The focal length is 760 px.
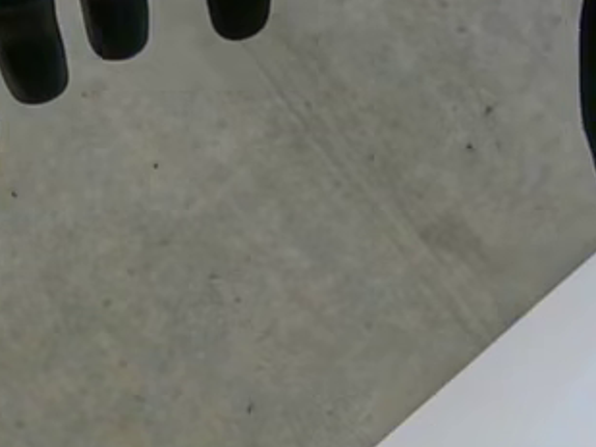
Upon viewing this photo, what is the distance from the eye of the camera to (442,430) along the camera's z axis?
1.953 ft

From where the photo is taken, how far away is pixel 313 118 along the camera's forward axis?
697mm

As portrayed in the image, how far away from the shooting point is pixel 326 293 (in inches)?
26.88

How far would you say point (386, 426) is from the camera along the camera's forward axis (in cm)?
67.8

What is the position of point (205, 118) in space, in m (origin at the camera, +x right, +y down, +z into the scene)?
(-0.082, -0.091, 0.680)

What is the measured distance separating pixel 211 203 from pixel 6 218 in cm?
17.6

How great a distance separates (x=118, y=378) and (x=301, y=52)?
0.33m

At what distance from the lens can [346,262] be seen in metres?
0.69

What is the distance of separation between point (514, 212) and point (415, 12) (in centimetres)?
20.5

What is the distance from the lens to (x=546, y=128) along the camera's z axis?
73.6cm

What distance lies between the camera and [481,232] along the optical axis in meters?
0.71

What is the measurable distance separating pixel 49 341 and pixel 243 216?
0.20 m

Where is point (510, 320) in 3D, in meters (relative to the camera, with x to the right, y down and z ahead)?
(0.197, 0.092, 0.710)

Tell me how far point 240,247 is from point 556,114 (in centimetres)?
32.5

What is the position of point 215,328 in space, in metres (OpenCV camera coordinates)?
(-0.073, 0.093, 0.662)

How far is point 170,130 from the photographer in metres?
0.67

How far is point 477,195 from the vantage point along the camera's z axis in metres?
0.72

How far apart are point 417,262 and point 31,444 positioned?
378 mm
